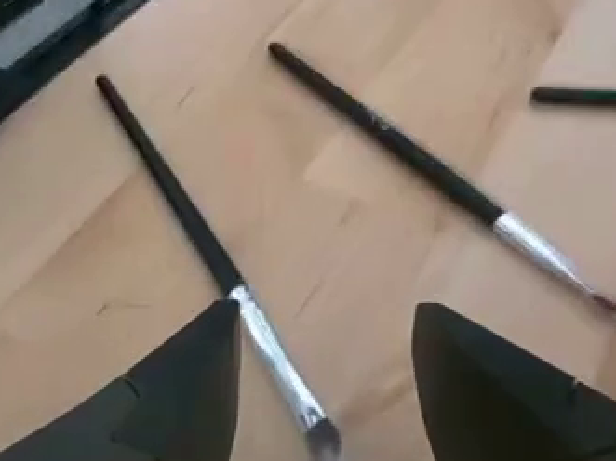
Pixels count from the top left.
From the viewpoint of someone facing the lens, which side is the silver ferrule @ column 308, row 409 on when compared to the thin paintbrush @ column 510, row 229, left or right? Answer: right
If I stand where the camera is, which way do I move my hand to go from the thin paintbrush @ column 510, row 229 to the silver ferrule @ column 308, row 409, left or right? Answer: left
